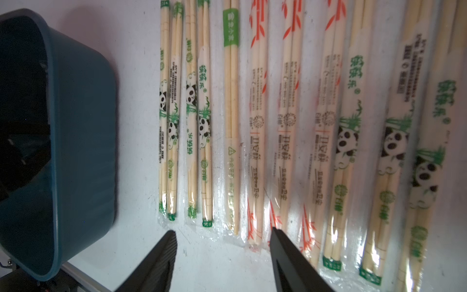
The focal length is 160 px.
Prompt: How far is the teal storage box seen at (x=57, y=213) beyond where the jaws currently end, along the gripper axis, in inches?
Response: 1.6 inches

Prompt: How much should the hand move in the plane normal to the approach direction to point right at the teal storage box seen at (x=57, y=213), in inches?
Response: left 5.9 inches, down 1.0 inches

